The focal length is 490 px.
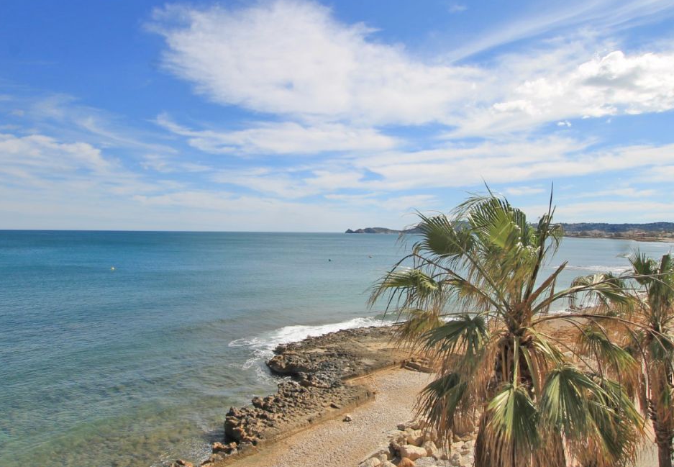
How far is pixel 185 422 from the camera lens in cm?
1940

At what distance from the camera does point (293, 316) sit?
137ft

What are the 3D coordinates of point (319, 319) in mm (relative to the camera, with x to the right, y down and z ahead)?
(-1420, 7247, 41301)

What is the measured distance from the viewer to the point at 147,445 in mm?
17383

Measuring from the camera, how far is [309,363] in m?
26.9

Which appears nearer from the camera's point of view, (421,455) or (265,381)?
(421,455)

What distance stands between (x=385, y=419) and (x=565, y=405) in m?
16.0

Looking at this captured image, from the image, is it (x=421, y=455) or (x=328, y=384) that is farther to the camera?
(x=328, y=384)

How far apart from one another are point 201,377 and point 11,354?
11.5 m

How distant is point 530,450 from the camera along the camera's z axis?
474 cm

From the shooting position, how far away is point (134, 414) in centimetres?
1994

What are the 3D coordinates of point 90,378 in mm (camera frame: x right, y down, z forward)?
(-11953, 7071, 24168)

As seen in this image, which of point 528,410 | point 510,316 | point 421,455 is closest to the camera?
point 528,410

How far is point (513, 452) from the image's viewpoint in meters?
4.84

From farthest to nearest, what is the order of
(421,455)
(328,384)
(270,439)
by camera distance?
(328,384)
(270,439)
(421,455)

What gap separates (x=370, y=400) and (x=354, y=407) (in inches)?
48.1

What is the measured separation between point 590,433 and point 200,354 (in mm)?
27175

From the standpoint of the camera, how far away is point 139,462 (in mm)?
16127

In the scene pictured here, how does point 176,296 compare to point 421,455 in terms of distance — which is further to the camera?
point 176,296

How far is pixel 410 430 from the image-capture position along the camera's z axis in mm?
16596

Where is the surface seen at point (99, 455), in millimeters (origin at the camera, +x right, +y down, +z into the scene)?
(-7927, 7435, 16584)

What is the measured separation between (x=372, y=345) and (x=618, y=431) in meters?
27.1

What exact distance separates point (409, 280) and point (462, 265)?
0.72m
